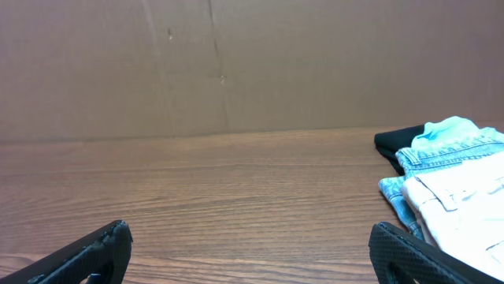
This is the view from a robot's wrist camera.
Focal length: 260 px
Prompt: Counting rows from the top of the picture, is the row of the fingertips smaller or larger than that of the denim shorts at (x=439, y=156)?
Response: larger

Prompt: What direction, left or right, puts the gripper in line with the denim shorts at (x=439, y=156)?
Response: right

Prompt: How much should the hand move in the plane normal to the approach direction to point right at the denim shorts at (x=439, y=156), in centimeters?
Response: 27.2 cm to the right, 10.0 cm down

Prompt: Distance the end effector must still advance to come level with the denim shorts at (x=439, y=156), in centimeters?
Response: ~25.2 cm

